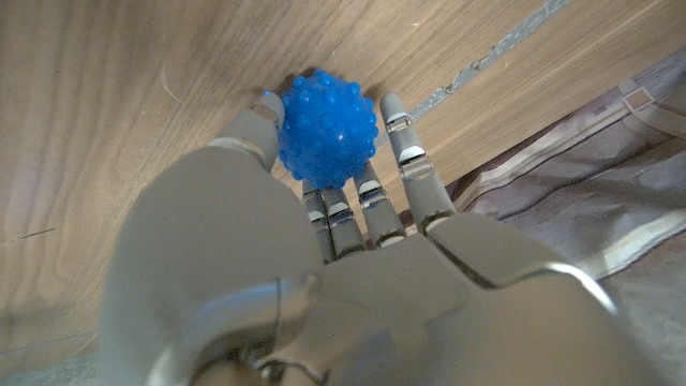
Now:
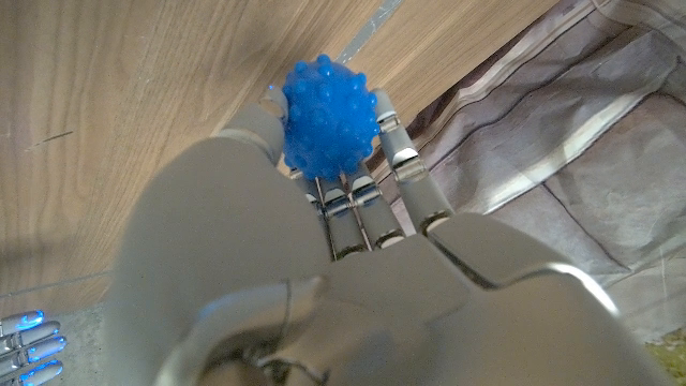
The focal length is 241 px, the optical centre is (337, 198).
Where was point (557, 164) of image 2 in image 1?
[597, 273]
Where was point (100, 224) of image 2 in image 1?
[80, 298]
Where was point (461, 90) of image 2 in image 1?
[482, 174]
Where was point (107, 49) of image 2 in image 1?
[101, 161]
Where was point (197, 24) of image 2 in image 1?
[206, 136]
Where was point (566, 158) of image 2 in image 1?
[608, 268]
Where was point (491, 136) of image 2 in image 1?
[517, 229]
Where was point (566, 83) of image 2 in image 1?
[602, 184]
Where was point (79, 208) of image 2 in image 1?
[58, 287]
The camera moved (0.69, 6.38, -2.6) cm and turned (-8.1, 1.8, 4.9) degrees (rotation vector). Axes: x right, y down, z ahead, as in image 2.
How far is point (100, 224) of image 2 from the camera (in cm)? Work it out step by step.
Match in image 1: (80, 298)
Lens distortion: small, but non-square pixels can throw off triangulation
Estimated depth ≈ 32.2 cm
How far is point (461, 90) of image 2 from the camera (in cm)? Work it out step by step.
Match in image 1: (482, 174)
Lens distortion: small, but non-square pixels can throw off triangulation
Estimated depth ≈ 44.9 cm
